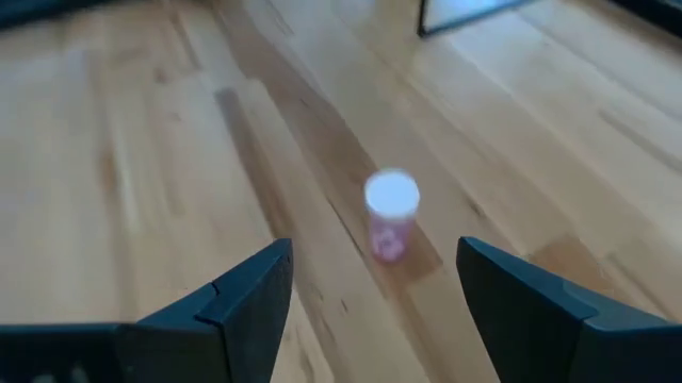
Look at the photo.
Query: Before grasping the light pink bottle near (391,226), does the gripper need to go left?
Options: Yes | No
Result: No
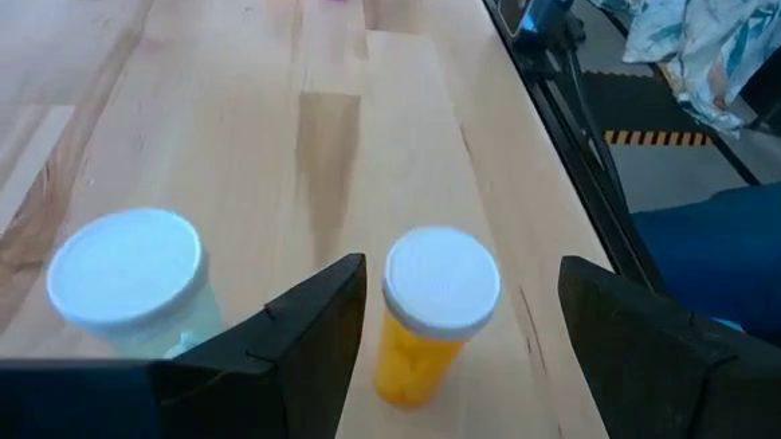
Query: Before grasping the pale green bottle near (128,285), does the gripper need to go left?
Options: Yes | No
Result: Yes
